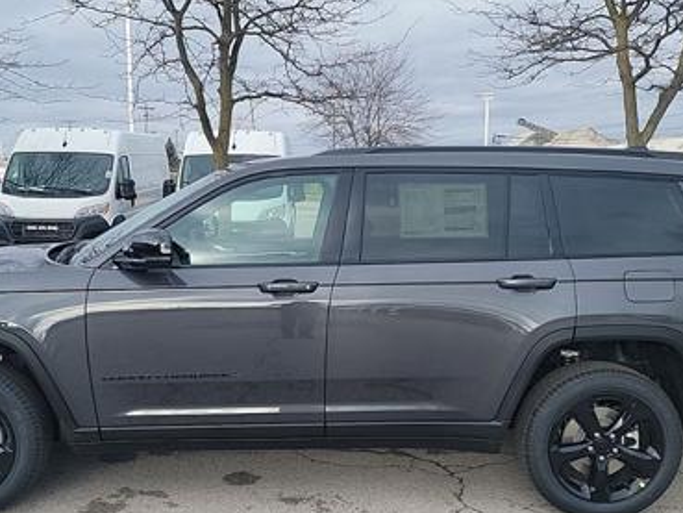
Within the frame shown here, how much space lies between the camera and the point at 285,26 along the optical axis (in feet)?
37.9

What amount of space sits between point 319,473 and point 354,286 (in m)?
1.26

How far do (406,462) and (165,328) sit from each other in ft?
5.72

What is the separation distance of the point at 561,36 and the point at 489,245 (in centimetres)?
829

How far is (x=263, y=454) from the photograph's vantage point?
4493mm

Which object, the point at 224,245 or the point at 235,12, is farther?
the point at 235,12

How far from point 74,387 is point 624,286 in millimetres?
2654

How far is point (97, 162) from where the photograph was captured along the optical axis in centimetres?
1321

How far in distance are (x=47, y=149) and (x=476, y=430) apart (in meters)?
11.3

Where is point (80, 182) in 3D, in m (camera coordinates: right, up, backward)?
(-4.34, 1.22, -12.84)

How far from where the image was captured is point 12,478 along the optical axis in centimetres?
359

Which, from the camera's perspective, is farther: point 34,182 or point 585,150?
point 34,182

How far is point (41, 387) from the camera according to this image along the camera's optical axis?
3615 mm

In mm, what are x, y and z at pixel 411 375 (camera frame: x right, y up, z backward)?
(336, -569, -3686)

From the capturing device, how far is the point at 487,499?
3981 millimetres

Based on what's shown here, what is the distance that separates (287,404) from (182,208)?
108cm

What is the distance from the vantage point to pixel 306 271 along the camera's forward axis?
3666 millimetres

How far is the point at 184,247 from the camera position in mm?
3715

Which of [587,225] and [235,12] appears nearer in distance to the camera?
[587,225]

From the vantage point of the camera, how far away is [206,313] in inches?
141

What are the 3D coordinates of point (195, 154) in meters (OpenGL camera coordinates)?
(-2.90, 2.00, -15.45)
